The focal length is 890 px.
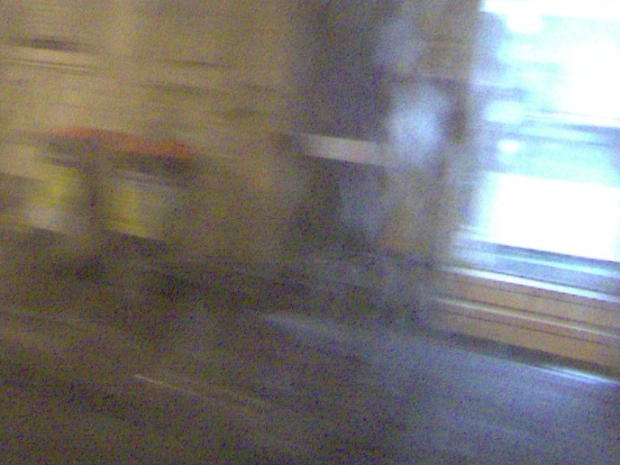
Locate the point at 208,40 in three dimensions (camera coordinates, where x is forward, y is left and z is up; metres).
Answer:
(7.32, 0.85, 1.54)

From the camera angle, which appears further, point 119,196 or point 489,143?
point 489,143

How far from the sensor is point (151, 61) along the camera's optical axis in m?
7.39

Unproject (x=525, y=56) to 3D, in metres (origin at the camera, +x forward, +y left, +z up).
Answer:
(6.67, -1.57, 1.25)

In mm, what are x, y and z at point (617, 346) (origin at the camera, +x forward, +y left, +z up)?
(6051, -1923, -677)

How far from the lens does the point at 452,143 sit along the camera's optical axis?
661 cm

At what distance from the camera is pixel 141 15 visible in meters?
7.45

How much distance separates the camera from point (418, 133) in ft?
22.0

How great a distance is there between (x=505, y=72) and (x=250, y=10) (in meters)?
2.05

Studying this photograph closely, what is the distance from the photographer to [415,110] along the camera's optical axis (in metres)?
6.72

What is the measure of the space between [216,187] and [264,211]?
43 cm

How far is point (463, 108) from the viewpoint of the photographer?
656cm

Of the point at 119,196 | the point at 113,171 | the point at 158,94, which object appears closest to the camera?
the point at 119,196

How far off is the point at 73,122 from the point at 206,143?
128cm

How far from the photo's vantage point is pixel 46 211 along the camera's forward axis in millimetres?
6460

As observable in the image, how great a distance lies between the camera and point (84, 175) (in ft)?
21.0

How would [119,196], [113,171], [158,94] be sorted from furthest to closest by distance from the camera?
[158,94]
[113,171]
[119,196]

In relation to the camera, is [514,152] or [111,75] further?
[111,75]

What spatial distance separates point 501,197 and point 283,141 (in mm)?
2359

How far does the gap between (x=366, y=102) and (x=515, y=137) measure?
3.75 feet

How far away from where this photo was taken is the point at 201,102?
7290 millimetres

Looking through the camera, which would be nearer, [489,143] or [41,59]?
[489,143]

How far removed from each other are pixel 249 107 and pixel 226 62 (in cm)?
43
